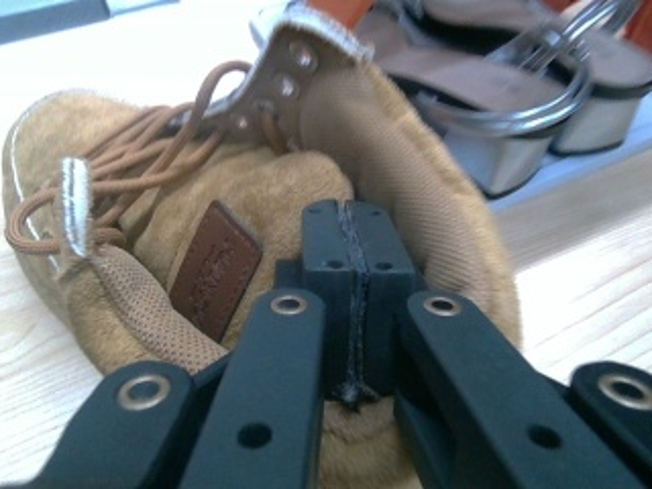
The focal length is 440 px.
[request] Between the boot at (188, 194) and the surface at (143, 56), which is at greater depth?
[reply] the surface at (143, 56)
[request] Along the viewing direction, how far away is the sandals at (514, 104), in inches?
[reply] about 8.8 inches
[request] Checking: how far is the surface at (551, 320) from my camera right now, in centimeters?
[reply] about 23.5 centimeters
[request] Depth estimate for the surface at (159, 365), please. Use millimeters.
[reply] about 65 millimeters
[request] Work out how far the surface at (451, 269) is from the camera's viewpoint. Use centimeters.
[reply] about 9.6 centimeters
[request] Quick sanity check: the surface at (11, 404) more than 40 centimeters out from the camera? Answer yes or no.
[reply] no
